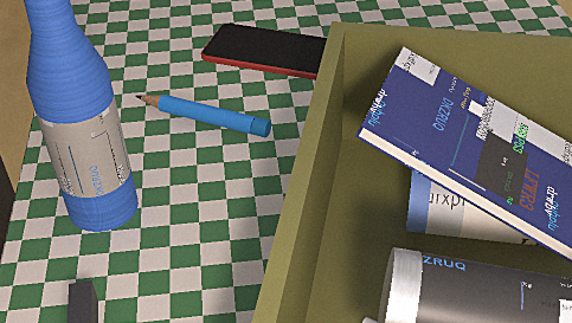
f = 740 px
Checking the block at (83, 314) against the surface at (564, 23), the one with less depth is the block at (83, 314).
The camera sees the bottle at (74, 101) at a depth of 53.5 cm.
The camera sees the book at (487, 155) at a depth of 52.2 cm.
